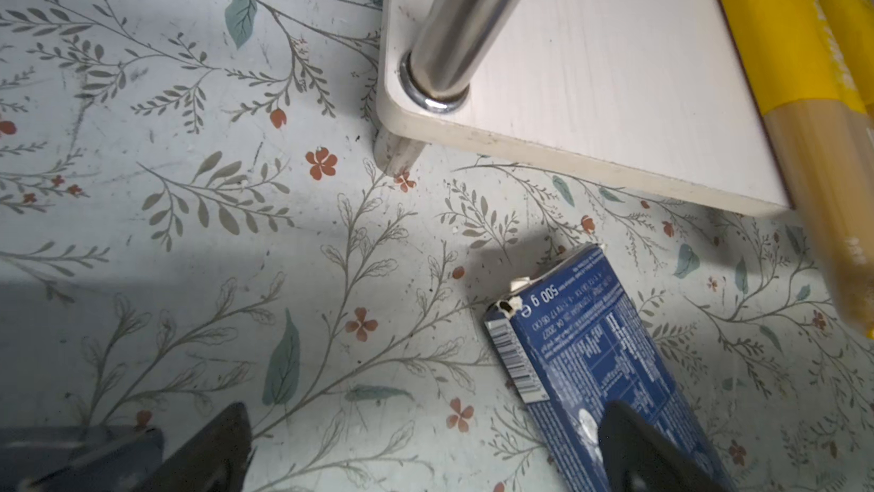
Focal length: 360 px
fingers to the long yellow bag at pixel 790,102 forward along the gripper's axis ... 16.2 cm.
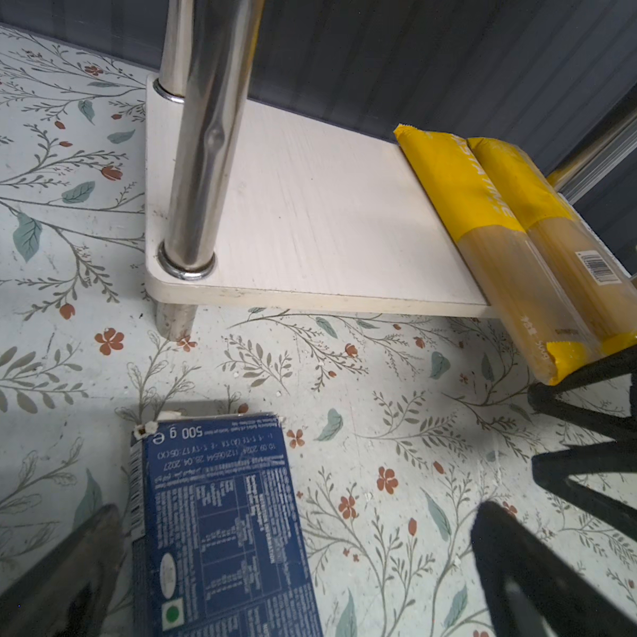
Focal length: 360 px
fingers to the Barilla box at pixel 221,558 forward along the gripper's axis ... 3.1 cm.
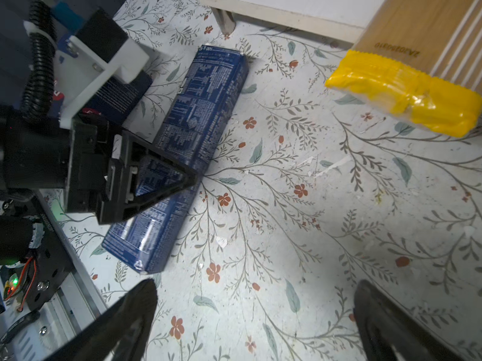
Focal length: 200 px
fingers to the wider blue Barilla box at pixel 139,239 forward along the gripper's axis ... 10.6 cm.
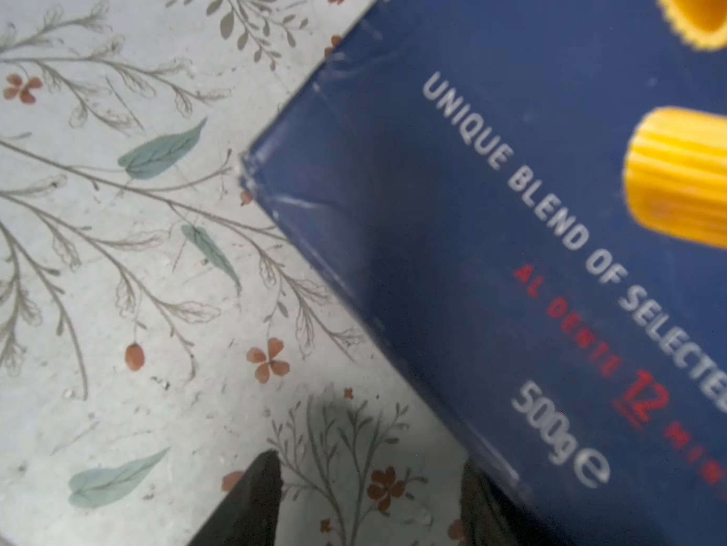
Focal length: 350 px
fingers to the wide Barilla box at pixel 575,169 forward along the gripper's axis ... 1.1 cm.
